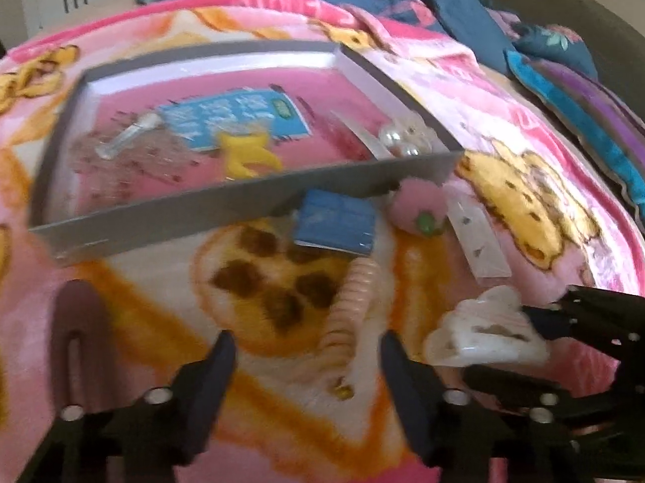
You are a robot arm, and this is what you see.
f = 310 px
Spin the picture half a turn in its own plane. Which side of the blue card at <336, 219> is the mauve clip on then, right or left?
Right.

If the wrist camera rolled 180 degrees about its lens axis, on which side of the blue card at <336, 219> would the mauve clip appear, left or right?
Right.

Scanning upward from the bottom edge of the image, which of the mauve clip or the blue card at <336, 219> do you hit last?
The blue card.

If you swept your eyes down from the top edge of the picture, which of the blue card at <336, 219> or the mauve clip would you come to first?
The blue card.

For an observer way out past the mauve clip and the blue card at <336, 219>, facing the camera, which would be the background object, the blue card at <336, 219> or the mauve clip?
The mauve clip.

